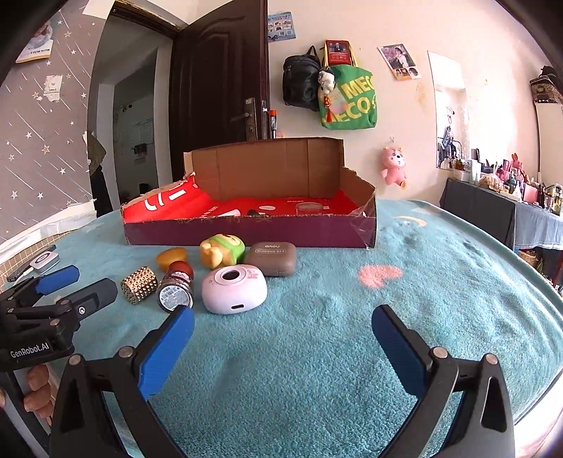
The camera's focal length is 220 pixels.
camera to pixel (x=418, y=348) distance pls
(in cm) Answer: 6.2 cm.
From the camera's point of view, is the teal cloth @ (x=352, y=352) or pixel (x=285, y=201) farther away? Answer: Pixel (x=285, y=201).
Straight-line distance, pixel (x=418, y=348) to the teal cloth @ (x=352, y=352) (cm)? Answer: 5.7 cm.
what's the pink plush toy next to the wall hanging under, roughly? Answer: the photo on the wall
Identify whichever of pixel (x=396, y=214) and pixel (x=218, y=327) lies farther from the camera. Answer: Pixel (x=396, y=214).
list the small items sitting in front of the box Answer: A white and pink rounded object, a silver and brown capped object, a gold dotted cylinder, an orange-brown rounded object, a green and orange toy-like object and a brown rounded block.
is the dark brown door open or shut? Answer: open
